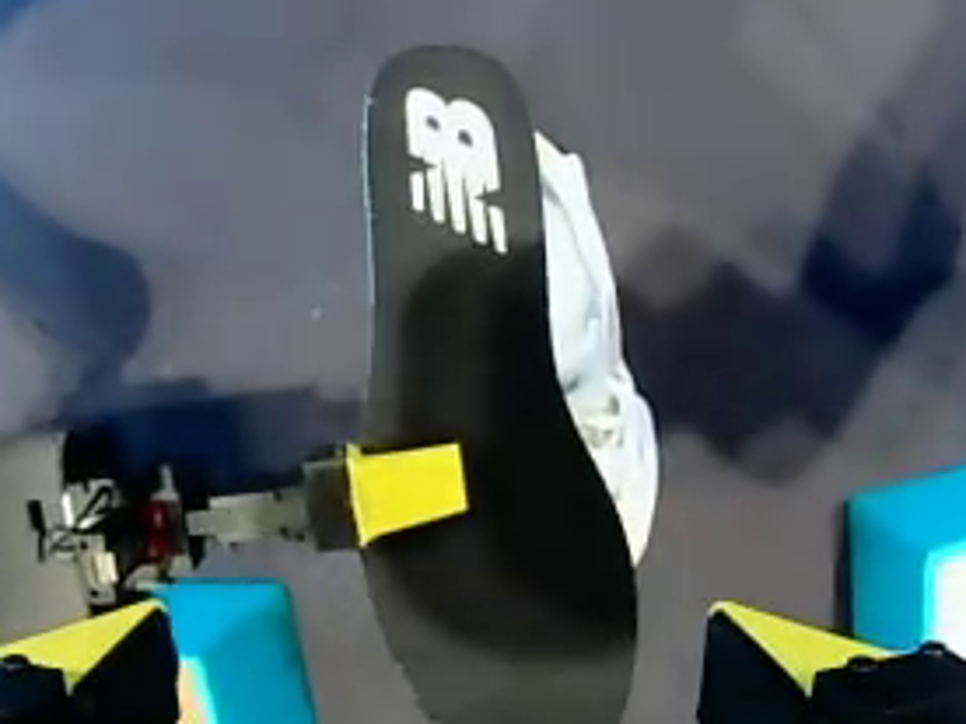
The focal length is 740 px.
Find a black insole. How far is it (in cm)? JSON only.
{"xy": [509, 599], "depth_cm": 23.1}
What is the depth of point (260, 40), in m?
0.527
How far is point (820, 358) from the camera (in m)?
0.455
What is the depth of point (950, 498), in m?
0.377
